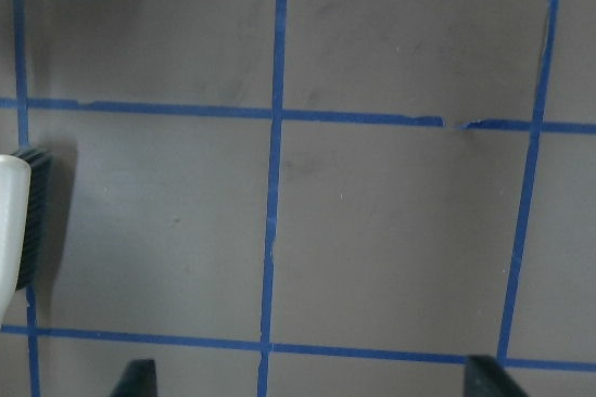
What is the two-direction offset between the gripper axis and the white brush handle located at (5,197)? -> Left 244 mm, up 22 mm
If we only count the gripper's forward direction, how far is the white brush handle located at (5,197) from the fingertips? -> 282 mm
